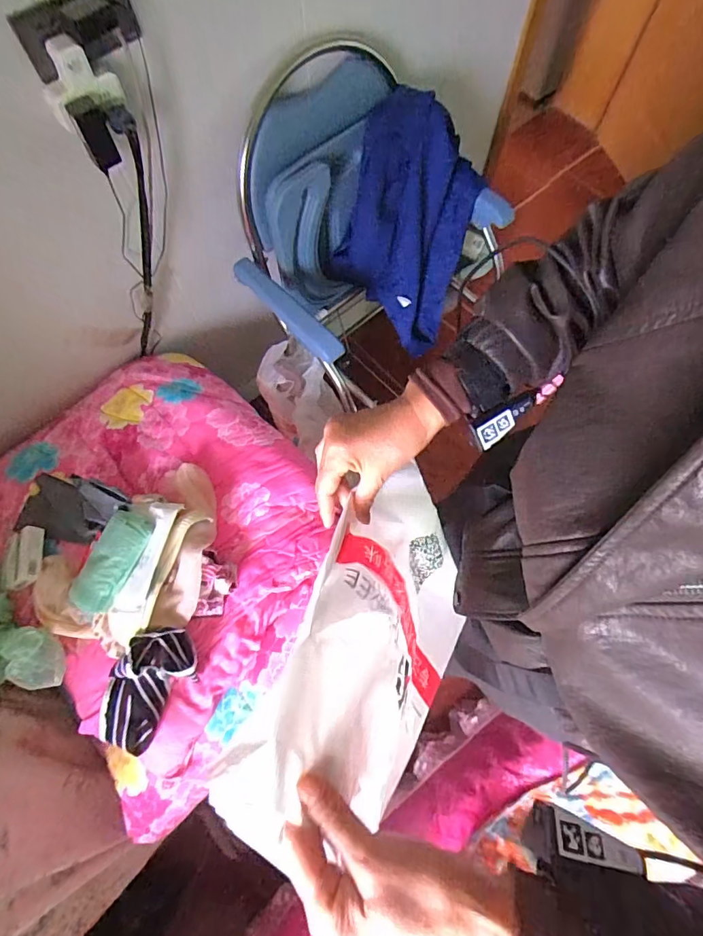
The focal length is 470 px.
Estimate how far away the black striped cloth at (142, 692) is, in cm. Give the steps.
Opposite edges: (182, 629), (108, 745)
Real size ≈ 20.9 cm
Apparent size = √((182 − 108)² + (745 − 629)²) = 138 px
Distance from the camera = focal length × real size / apparent size = 470 × 20.9 / 138 = 71.2 cm
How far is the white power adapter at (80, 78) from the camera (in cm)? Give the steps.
Opposite edges: (61, 34), (103, 110)
Real size ≈ 11.3 cm
Apparent size = √((103 − 61)² + (110 − 34)²) = 87 px
Distance from the camera = focal length × real size / apparent size = 470 × 11.3 / 87 = 61.0 cm
